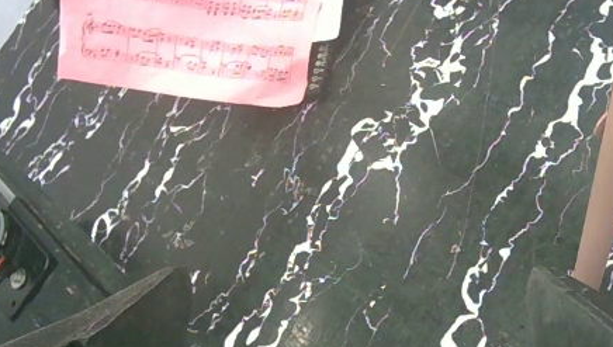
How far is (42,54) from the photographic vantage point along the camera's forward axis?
0.763 m

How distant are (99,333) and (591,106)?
34.9cm

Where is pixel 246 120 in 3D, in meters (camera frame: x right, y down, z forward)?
(-0.049, -0.045, 0.530)

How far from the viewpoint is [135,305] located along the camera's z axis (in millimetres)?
118

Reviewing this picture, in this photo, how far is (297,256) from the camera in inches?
17.60

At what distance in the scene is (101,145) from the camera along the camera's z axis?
0.629 metres

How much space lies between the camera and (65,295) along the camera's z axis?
1.881 ft

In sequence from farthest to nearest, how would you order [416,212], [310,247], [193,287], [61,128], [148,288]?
[61,128] > [193,287] > [310,247] > [416,212] > [148,288]

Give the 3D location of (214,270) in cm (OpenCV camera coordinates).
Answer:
(-7.1, 7.7, 48.5)

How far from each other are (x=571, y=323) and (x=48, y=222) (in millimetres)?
601

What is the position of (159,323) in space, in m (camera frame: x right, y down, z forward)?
(-0.030, 0.032, 0.130)

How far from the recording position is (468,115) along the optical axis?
0.414m

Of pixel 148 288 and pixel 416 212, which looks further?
pixel 416 212

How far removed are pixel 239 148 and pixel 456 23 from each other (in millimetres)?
203

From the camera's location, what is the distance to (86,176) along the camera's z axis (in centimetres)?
62.2

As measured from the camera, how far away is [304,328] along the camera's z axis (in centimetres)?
42.1

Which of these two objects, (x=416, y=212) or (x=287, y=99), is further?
(x=287, y=99)

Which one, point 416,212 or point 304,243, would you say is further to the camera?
point 304,243

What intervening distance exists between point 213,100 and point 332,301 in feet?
0.773

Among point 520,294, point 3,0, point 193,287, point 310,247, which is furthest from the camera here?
point 3,0

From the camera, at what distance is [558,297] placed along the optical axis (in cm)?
11.9

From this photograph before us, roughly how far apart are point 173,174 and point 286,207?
0.133m

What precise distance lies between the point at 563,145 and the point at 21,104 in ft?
2.032
